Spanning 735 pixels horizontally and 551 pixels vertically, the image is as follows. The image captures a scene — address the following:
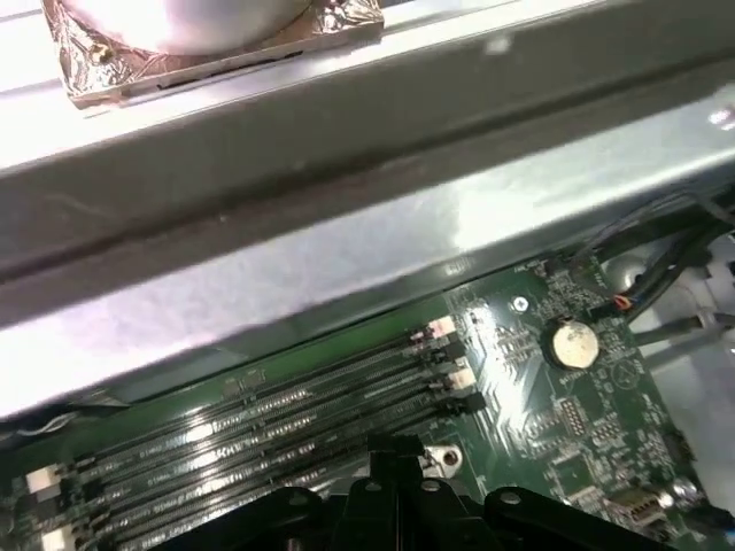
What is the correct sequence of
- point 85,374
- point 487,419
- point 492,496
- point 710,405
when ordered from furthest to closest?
point 710,405 → point 487,419 → point 492,496 → point 85,374

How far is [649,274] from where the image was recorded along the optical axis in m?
0.217

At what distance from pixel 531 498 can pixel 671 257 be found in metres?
0.166

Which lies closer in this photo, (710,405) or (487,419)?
(487,419)

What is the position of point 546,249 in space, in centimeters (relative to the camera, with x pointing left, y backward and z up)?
(-7.9, -20.0, 1.4)

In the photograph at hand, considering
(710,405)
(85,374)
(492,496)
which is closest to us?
(85,374)

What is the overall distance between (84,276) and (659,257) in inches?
9.85

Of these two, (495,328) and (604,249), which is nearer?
(495,328)

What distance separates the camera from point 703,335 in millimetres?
219

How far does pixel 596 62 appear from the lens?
0.044m

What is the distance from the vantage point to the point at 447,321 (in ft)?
0.574

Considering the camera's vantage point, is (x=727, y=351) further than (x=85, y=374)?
Yes

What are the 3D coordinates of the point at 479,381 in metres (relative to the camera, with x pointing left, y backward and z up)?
(-0.047, -0.190, -0.042)

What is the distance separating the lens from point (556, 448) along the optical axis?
0.616 feet

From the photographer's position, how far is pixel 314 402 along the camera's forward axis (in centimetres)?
18.1

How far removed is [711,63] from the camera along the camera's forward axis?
4.7cm

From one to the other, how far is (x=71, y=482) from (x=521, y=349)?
17.9 centimetres

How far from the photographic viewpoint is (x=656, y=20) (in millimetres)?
46

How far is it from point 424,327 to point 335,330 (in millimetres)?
36

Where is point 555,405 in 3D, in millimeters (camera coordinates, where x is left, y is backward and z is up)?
(-79, -191, -53)

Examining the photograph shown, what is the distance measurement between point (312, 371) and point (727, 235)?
202 millimetres

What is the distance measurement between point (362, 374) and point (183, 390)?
0.071 meters

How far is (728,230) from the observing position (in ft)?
0.689
